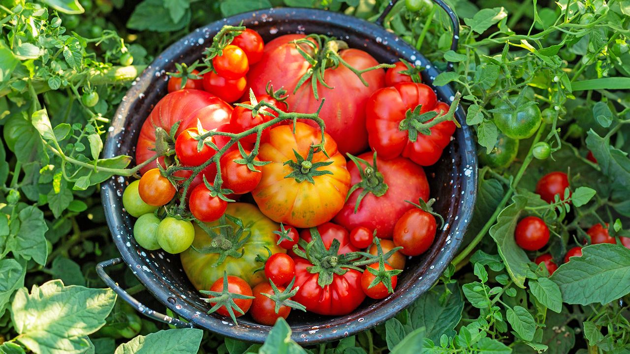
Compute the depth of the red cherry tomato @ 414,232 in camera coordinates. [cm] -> 64.1 cm
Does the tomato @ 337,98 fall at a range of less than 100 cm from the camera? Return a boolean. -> true
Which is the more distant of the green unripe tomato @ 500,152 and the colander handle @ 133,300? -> the green unripe tomato
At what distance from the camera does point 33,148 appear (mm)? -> 707 mm
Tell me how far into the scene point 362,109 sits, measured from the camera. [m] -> 0.682 m
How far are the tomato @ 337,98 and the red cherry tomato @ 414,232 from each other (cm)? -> 12.8 cm
